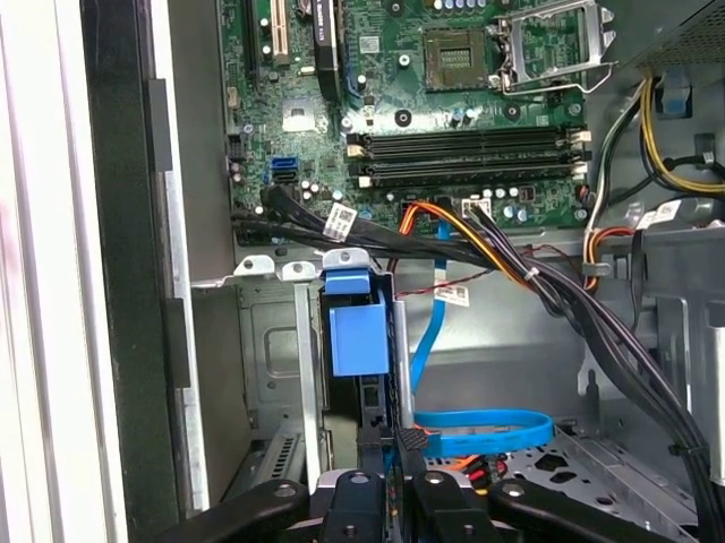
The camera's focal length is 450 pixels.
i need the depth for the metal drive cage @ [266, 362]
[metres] approx. 0.323 m
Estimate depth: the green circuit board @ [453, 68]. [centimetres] approx. 30.4 cm
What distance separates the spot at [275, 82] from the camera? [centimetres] approx. 30.3 cm
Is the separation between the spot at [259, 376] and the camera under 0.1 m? no
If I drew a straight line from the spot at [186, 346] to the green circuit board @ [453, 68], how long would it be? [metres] approx. 0.255 m
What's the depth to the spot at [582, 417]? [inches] approx. 13.0 in
